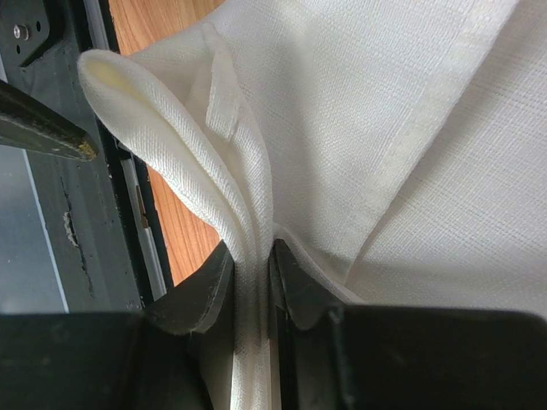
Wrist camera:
Query: How far into the scene is the spot at pixel (28, 277), counting from the camera, in mm? Roughly is fine.
Result: 359 millimetres
Query: How far into the scene is the spot at pixel (501, 52), counting from the camera, in mm? Roughly is fine.
Result: 98 millimetres
Query: How far into the scene is the spot at pixel (137, 244), counting from the camera, in mm? Roughly is fine.
Result: 238 millimetres
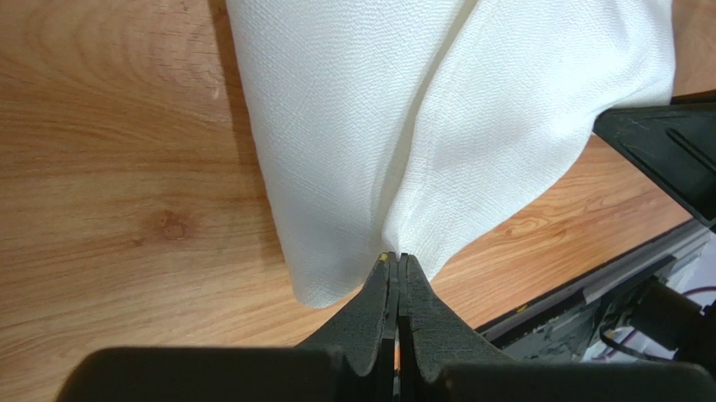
Query: How far into the scene is the spot at pixel (698, 352), counting from the camera, in mm? Roughly is fine.
Result: 425 millimetres
Query: How far into the scene is the spot at pixel (558, 176), counting from the camera, in mm? Roughly is fine.
Result: 206 millimetres
Query: How far into the scene is the spot at pixel (42, 274), counting from the camera, in mm? Roughly is fine.
Result: 118 millimetres
